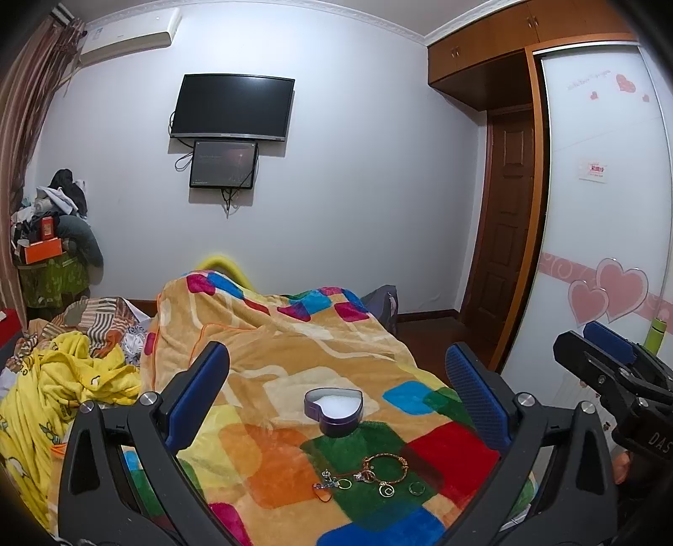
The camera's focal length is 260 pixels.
- Report the depth value at the spot at pixel (485, 389). A rough figure will do. Reply in plain English.
- Along the camera's viewing axis, the spot at pixel (485, 389) is 8 cm out.
- I need the actual distance from the spot at pixel (171, 421) to the spot at pixel (415, 293), not the on-screen one. A rough figure will do. Reply in plain English.
- Straight-line distance, the spot at pixel (171, 421) to the spot at pixel (415, 293): 217 cm.
- Check whether the spot at pixel (171, 421) lies at a greater depth than the spot at pixel (473, 187).
- no
- Checking: how far is the spot at pixel (422, 88) from my camera right now? A rough figure will do. Reply in plain English.
- The camera is separated from the spot at pixel (422, 88) by 161 cm.
